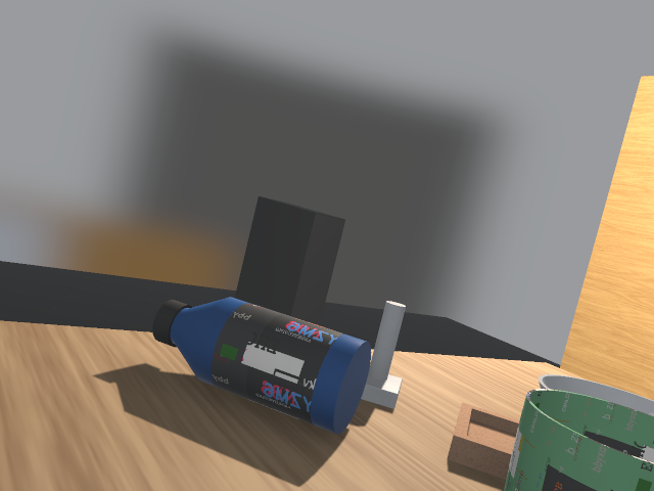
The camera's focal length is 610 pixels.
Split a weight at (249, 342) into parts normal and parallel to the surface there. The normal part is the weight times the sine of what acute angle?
26 degrees

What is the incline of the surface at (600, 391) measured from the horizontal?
57 degrees

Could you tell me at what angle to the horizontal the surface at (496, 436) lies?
0 degrees

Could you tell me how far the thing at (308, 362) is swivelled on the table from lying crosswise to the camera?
21 degrees

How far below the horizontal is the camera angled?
4 degrees

